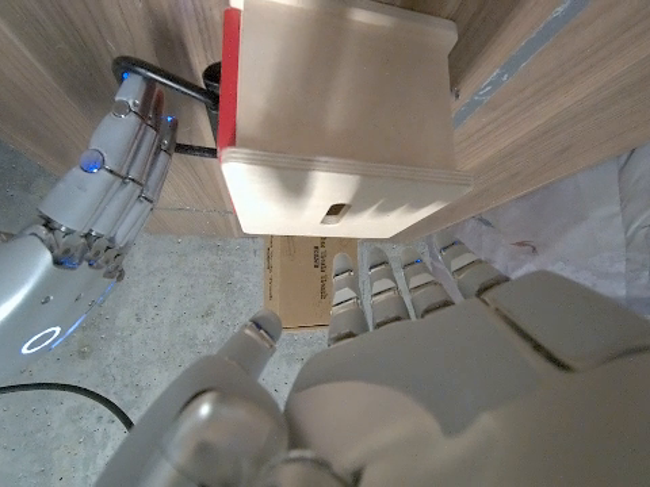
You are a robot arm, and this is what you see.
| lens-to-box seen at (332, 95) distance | 0.173 m |
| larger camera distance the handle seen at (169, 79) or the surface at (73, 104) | The surface at (73, 104) |
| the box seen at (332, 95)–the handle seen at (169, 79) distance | 0.103 m |
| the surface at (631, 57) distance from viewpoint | 0.222 m |
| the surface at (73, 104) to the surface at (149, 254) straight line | 0.556 m |
